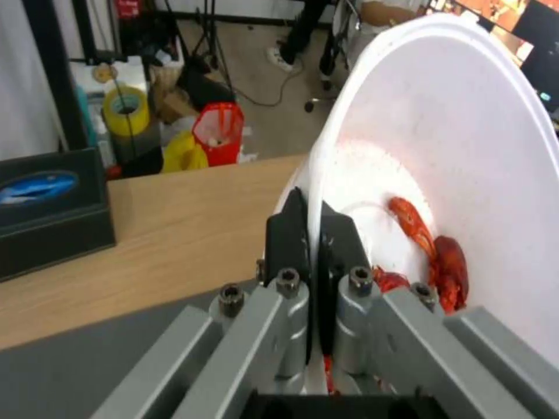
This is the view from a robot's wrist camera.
Query: Find the depth of point (44, 386).
Result: Around 422 mm
Query: Which of these is closer to the viewer: point (117, 220) or point (24, 341)?
Result: Point (24, 341)
Query: For this image, is the camera closer to point (218, 64) or not, when compared with point (32, 308)?
Result: Nope
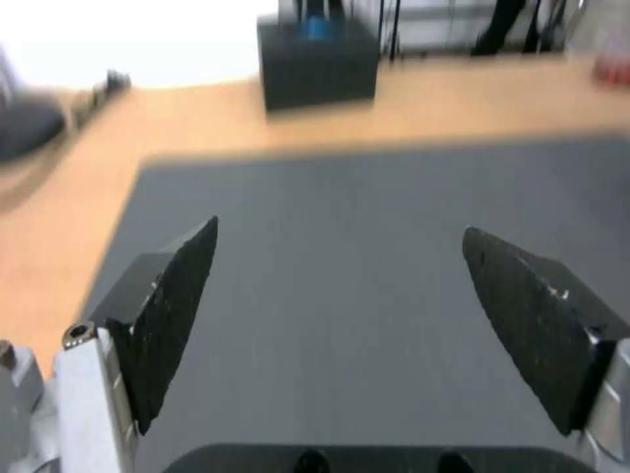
Query: Find the depth of point (147, 148).
Result: Around 539 mm
Query: Which of these is closer to the viewer: point (548, 135) or point (363, 439)?
Result: Point (363, 439)
Query: For this image, is the camera closer to point (211, 87) or not, when compared with point (624, 284)?
Result: Nope
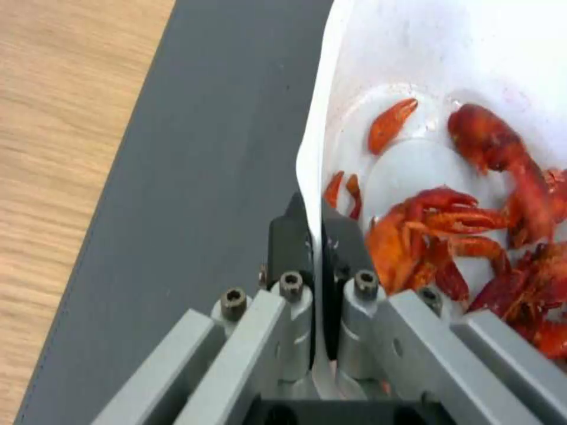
Query: Find the depth of point (340, 255).
Result: Around 106 mm
Query: Which of these is closer to the viewer: point (117, 68) or point (228, 226)?
Result: Point (228, 226)
Query: For this image, is the camera closer to point (84, 21) or not, when compared with point (221, 187)?
Result: Nope
